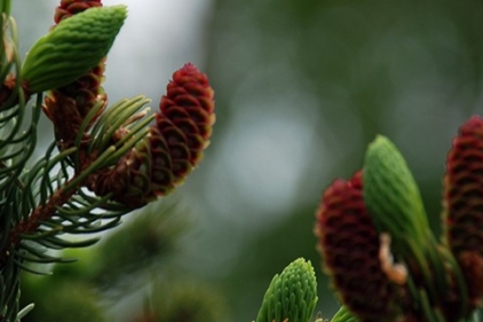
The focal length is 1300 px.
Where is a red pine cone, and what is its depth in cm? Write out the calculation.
Position in the image: (475, 205)
Opposite edges: (473, 116), (477, 301)
Size in pixels = √((477 - 473)² + (301 - 116)²) = 185 px
True size ≈ 4.1 cm
Distance from the camera = focal length × true size / size in pixels = 1300 × 4.1 / 185 = 28.8 cm
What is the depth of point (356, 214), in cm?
28.5
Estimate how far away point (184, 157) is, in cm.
32.9
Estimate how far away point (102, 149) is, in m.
0.34
